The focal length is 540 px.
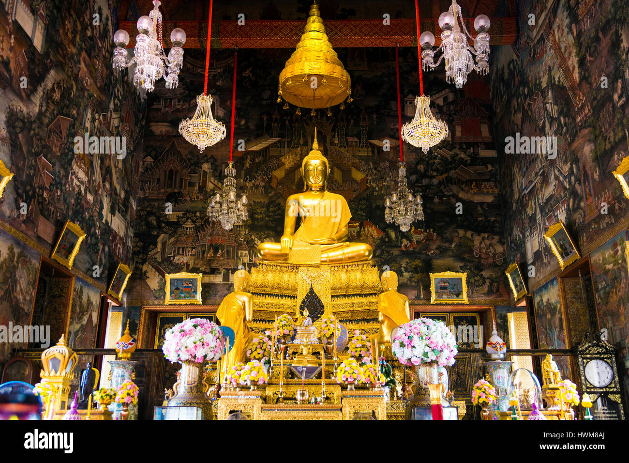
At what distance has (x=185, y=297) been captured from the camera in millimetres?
9922

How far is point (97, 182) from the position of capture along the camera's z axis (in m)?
8.55

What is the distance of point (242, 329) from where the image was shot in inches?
273

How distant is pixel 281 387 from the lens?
5074 mm

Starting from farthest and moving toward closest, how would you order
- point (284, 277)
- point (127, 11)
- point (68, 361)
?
point (127, 11) > point (284, 277) > point (68, 361)

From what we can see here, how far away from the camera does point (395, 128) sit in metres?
10.9

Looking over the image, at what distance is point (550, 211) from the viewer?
8297 millimetres

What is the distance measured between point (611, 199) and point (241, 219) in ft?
18.5

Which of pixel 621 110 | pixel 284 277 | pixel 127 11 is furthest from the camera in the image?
pixel 127 11

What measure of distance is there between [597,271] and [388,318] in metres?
2.66

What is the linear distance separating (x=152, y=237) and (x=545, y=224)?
22.9 ft

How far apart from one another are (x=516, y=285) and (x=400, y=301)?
3.54 meters

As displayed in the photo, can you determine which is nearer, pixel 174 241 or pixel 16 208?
pixel 16 208

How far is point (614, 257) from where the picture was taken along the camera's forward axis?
6.29 m

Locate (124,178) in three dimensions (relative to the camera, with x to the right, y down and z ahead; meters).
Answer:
(-3.47, -0.96, 9.85)

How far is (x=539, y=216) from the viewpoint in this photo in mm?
8719

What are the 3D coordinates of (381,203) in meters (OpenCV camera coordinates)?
(1.32, -0.55, 10.61)

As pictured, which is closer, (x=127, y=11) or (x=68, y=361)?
(x=68, y=361)

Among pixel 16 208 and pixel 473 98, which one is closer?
pixel 16 208

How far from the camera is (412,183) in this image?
1062cm

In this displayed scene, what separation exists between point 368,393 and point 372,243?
573 centimetres

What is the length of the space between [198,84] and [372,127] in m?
3.72

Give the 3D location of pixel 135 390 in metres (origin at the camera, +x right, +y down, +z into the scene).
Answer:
(-1.56, 1.38, 4.71)
